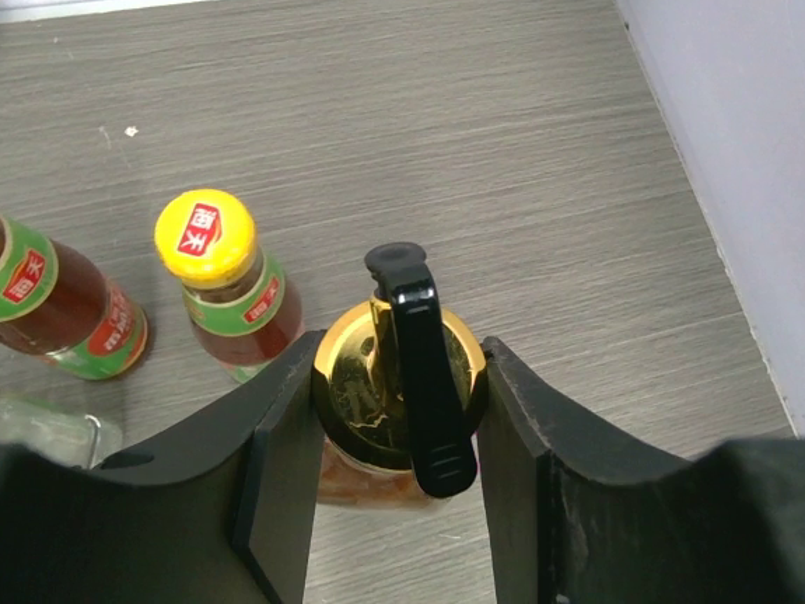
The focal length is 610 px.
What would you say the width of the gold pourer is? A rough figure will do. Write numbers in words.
Three centimetres.
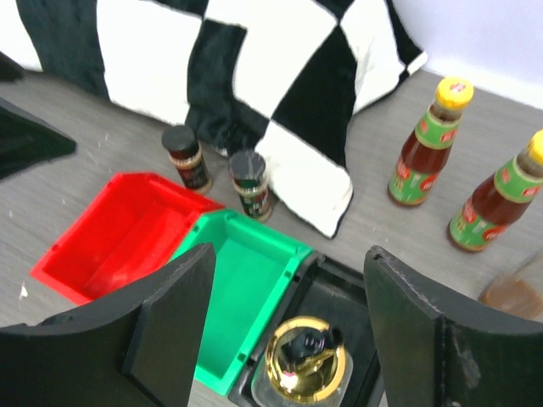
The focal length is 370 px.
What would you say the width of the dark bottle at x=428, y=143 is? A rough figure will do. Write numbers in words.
Four centimetres.
